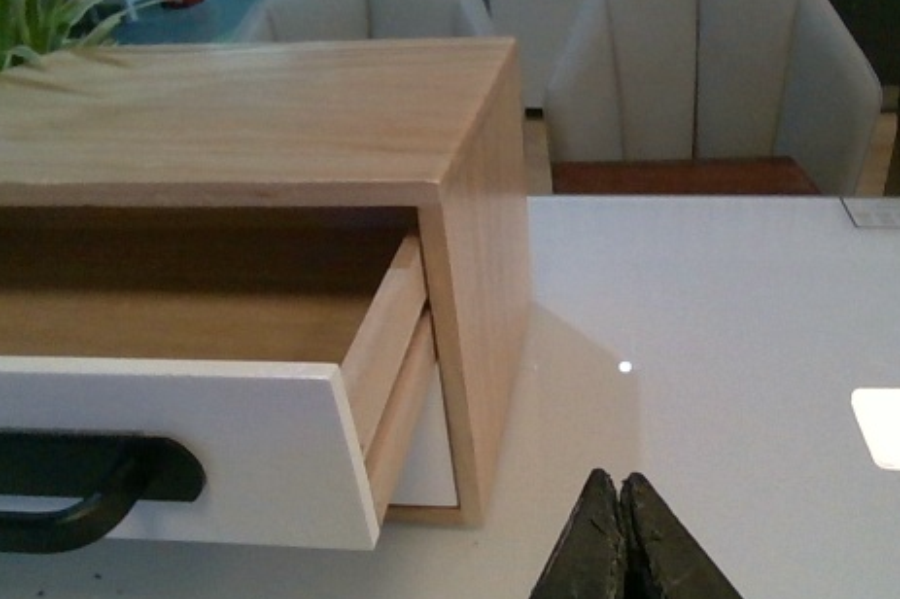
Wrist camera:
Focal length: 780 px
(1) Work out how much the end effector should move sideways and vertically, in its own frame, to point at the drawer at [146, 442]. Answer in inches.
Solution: Move 5.6 in to the left and 3.6 in down.
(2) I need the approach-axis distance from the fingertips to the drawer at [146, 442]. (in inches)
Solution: 4.9 in forward.
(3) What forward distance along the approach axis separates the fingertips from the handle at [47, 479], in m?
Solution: Something like 0.123 m.
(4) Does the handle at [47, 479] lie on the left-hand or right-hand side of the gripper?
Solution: Looks like left.
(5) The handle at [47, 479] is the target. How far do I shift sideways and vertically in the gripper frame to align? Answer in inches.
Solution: The sideways and vertical offset from the gripper's axis to the handle at [47, 479] is 7.1 in to the left and 4.2 in down.
